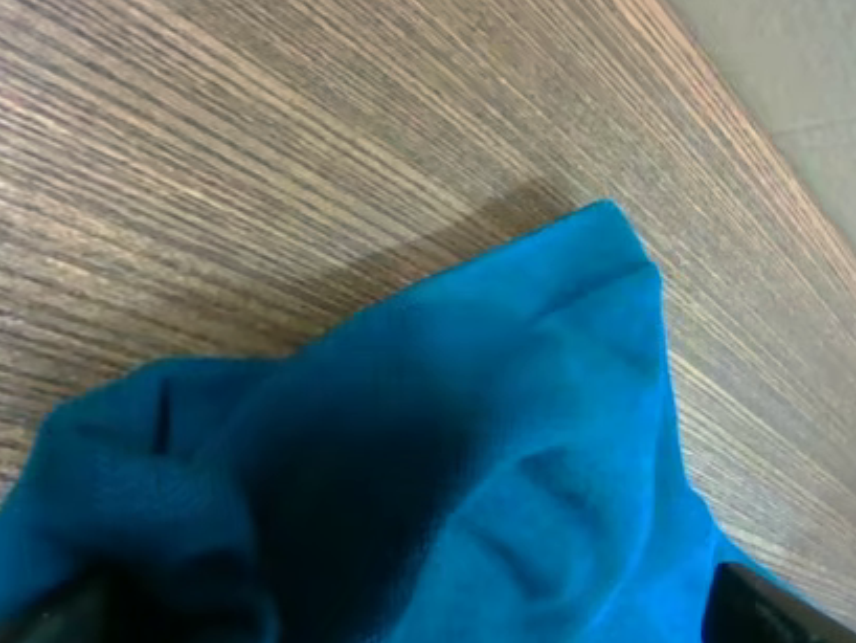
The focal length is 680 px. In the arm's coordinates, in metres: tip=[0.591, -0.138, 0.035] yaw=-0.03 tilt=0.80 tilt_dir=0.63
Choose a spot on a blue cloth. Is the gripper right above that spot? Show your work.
Blue cloth: pixel (409, 493)
Spot straight below the gripper: (295, 542)
Offset right in the picture: about 0.022 m
Offset up in the picture: about 0.008 m
Picture right, in the arm's axes = (cos(yaw), sin(yaw)) = (cos(-0.03), sin(-0.03)) = (1.000, -0.030)
Picture up, in the arm's axes = (-sin(yaw), cos(yaw)) = (0.030, 1.000)
Move = offset right * picture right + offset up * picture up = 0.022 * (1.000, -0.030) + 0.008 * (0.030, 1.000) = (0.022, 0.007) m
New position = tip + move = (0.591, -0.138) + (0.022, 0.007) = (0.613, -0.131) m
Distance to move = sqrt(0.022^2 + 0.007^2) = 0.023 m
Lined up (within 0.02 m)? 0.023 >= 0.02, so no
